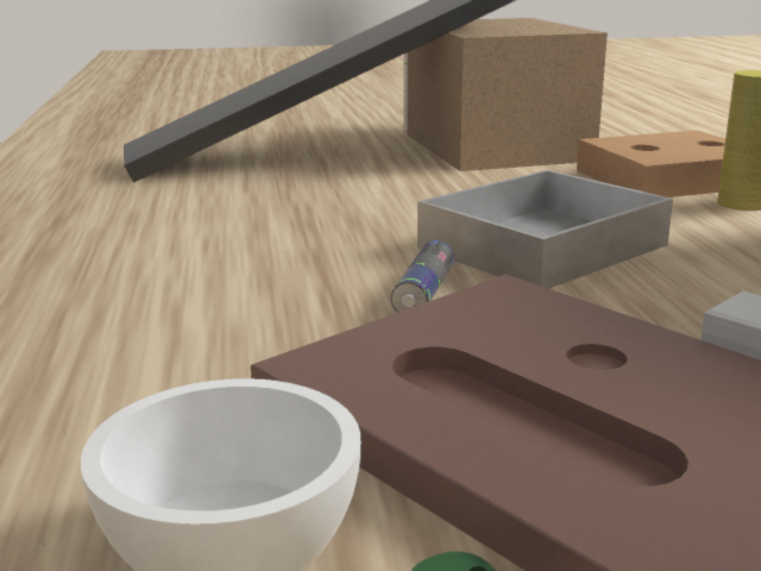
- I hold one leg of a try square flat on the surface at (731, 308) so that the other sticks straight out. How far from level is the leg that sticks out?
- 90°.
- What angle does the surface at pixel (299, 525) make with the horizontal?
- 83°.
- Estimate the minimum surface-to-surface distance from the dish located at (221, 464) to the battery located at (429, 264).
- 108 millimeters.
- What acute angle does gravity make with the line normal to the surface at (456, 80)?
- 90°.
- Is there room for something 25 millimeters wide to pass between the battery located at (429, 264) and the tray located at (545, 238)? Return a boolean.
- False
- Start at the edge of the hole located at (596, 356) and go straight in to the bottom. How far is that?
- 3 millimeters.
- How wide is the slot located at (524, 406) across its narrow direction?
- 27 millimeters.
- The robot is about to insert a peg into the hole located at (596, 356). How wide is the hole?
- 18 millimeters.
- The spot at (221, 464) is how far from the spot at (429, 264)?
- 143 millimeters.
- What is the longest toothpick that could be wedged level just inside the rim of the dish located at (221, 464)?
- 53 millimeters.
